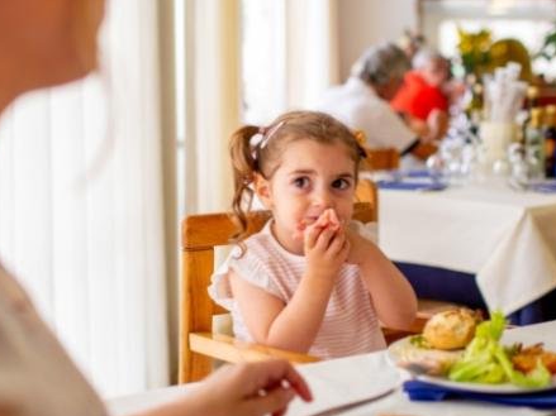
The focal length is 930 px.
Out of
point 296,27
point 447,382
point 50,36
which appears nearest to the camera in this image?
point 50,36

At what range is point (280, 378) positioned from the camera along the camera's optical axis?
99 centimetres

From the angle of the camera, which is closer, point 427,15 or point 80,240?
point 80,240

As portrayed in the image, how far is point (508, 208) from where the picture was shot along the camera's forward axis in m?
2.84

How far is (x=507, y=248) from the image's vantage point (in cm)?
282

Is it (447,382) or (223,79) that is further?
(223,79)

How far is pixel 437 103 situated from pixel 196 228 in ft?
12.6

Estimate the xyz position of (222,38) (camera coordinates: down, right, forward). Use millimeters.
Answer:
(-765, -251, 4157)

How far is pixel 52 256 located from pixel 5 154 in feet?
1.26

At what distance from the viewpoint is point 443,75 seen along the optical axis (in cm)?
555

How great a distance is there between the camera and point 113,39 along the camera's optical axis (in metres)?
3.03

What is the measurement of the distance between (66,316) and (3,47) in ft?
8.07

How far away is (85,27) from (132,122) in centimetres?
265

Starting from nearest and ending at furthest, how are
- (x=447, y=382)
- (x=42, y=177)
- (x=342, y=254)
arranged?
1. (x=447, y=382)
2. (x=342, y=254)
3. (x=42, y=177)

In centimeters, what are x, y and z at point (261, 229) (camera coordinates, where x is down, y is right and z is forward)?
(5, -4, 202)

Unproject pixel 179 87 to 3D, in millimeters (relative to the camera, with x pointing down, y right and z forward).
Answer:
(-506, -416, 3874)

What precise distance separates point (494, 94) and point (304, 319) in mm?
2099

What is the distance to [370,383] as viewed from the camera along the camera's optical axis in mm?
1142

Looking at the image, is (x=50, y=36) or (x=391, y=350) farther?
(x=391, y=350)

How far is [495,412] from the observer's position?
104cm

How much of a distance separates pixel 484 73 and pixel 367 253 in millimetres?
2966

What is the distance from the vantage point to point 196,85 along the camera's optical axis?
402 centimetres

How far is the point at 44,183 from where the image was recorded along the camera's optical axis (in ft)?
9.03
